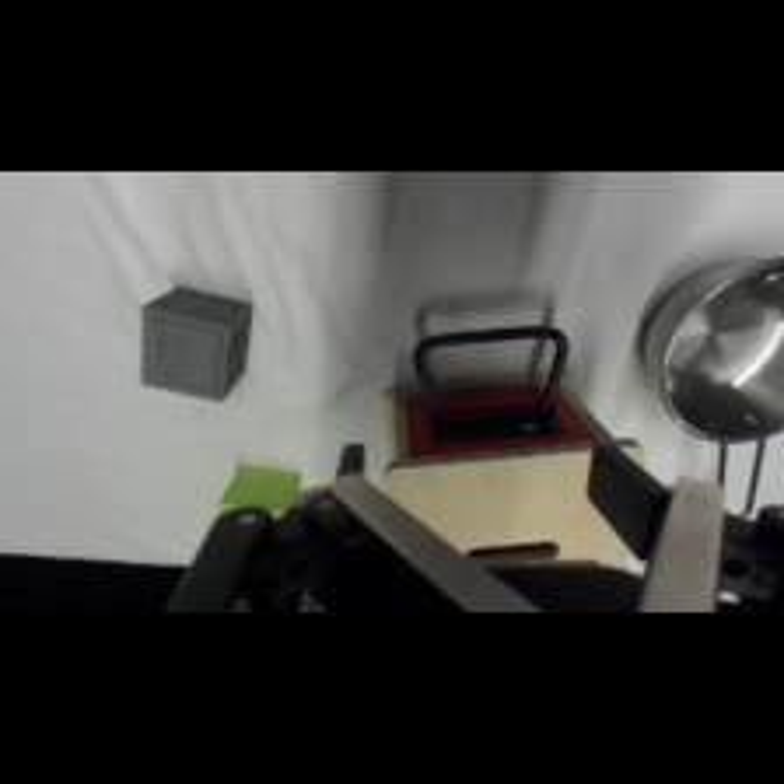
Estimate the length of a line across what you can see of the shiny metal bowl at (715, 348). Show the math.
Actual size ≈ 12.7 cm
Edges: (714, 267), (714, 439)
Size in the image = 439 - 267 = 172 px
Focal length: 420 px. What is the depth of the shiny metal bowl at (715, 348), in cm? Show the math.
Distance = focal length · actual size / size in the image = 420 · 12.7 / 172 = 31.0 cm
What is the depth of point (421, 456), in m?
0.28
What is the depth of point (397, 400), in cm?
34.2
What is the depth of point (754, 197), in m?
0.29
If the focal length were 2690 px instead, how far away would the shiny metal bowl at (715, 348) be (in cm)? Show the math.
Distance = focal length · actual size / size in the image = 2690 · 12.7 / 172 = 198.6 cm
